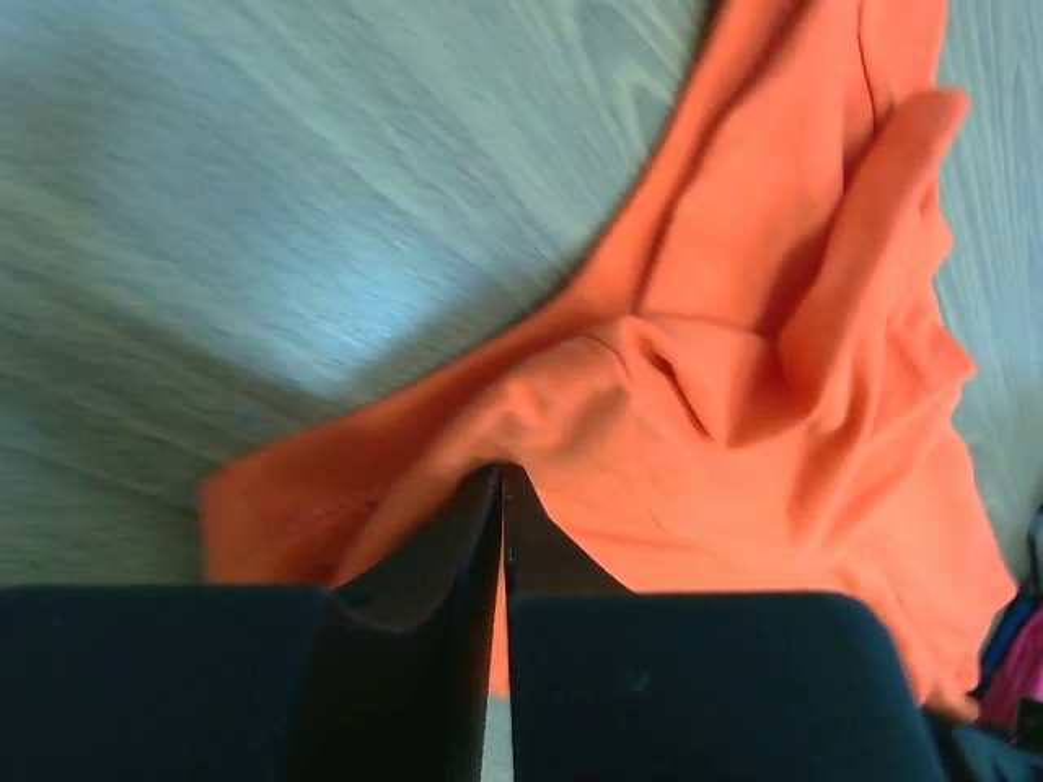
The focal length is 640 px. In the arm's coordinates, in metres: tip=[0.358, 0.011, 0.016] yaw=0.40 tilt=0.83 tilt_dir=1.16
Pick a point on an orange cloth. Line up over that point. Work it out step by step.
Orange cloth: at (726, 406)
Going straight down, the gripper lands at: (492, 475)
Offset right in the image ≈ 0.072 m
Offset up in the image ≈ 0.004 m
Image right, in the arm's axes = (cos(yaw), sin(yaw)) = (cos(0.40), sin(0.40)) = (0.921, 0.389)
Image up, in the arm's axes = (-sin(yaw), cos(yaw)) = (-0.389, 0.921)
Move = offset right · image right + offset up · image up = 0.072 · (0.921, 0.389) + 0.004 · (-0.389, 0.921) = (0.065, 0.032) m
Target = tip + move = (0.358, 0.011) + (0.065, 0.032) = (0.423, 0.043) m
Length of the move = √(0.065² + 0.032²) = 0.072 m
Lined up before the move (within 0.02 m)? 0.072 ≥ 0.02, so no
